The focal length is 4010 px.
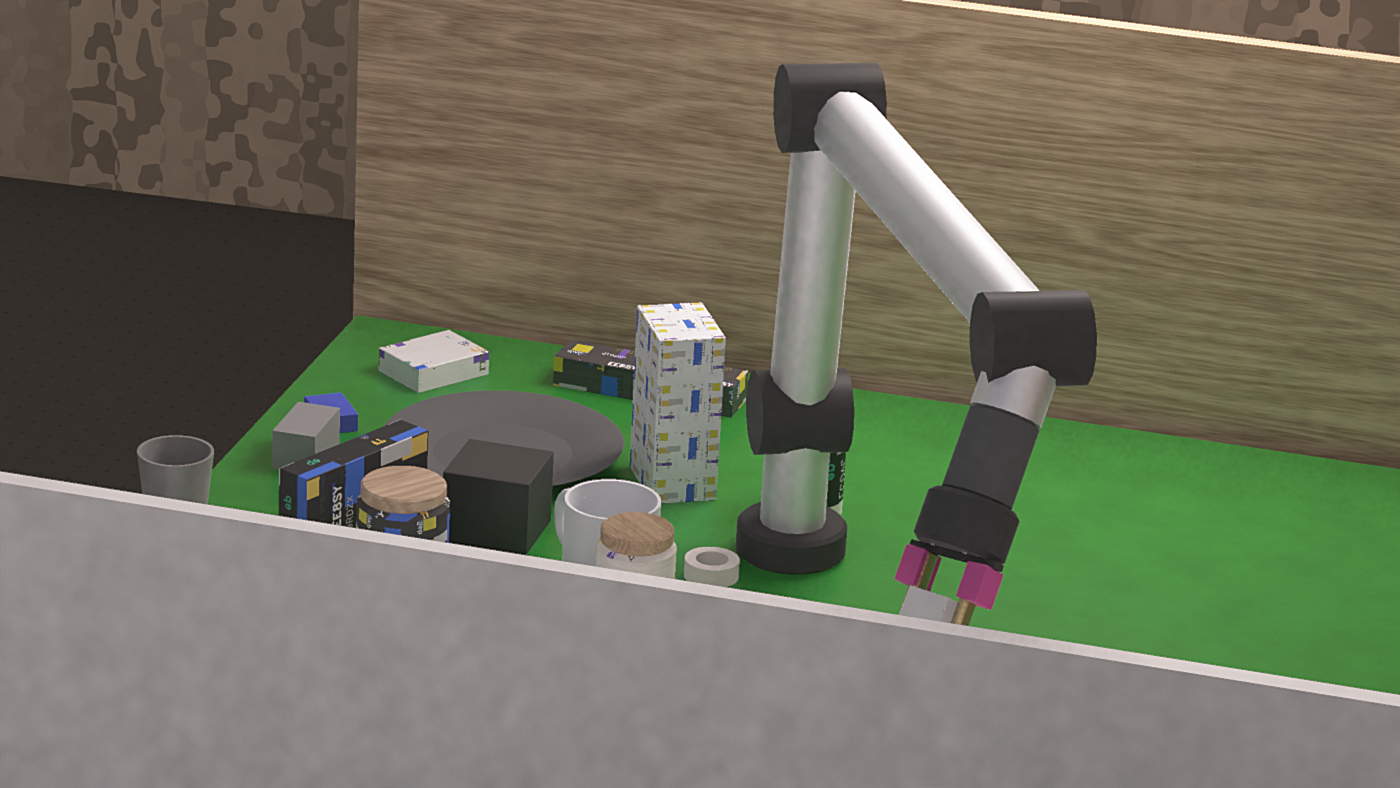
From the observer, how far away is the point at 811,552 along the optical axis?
12.721ft

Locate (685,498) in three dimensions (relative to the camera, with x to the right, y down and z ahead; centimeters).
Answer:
(-1.5, 10.5, 402.8)

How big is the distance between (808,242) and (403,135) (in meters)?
0.765

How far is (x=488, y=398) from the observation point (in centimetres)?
420.6

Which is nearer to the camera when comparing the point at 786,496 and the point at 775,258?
the point at 786,496

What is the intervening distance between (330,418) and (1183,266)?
35.61 inches

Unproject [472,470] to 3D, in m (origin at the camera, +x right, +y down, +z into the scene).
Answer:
(-0.221, 0.074, 3.890)

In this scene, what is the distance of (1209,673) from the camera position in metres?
3.215

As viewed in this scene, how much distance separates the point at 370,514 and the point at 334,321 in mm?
2654

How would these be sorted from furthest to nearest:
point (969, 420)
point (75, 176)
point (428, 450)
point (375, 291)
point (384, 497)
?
1. point (75, 176)
2. point (375, 291)
3. point (428, 450)
4. point (384, 497)
5. point (969, 420)

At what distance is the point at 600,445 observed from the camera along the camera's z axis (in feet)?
13.505

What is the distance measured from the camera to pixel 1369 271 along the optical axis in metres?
4.148

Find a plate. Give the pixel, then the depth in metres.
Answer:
(517,425), 4.175 metres

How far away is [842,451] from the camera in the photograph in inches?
152.38

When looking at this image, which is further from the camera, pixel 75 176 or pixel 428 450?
pixel 75 176

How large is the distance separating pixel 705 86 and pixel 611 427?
391 mm

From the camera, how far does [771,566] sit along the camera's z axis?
3.884 m

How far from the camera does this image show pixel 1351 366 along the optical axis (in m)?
4.191
